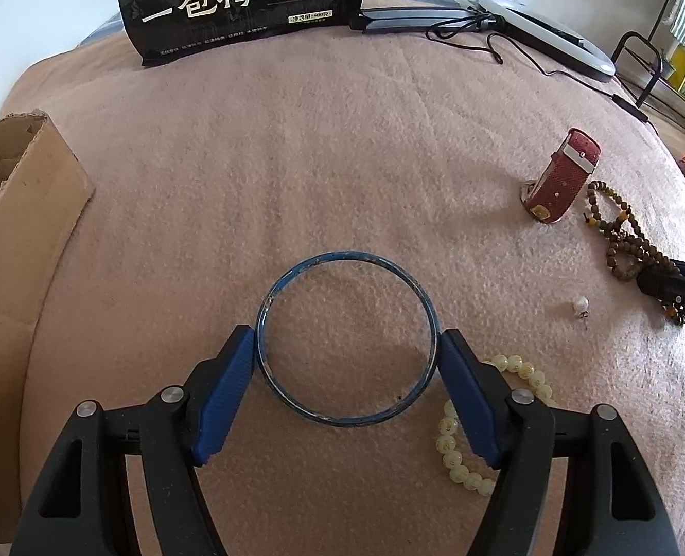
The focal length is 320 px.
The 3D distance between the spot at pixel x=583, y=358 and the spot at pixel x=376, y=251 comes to 4.8 inches.
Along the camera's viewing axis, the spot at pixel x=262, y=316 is 4.9 inches out.
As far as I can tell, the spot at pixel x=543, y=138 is 7.6 inches from the camera.
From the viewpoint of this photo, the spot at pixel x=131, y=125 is 7.0 inches away.
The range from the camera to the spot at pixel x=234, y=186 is 6.1 inches.
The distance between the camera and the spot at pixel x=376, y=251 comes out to 5.6 inches.
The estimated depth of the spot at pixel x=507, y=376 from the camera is 4.8 inches.
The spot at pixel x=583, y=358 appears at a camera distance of 4.9 inches.
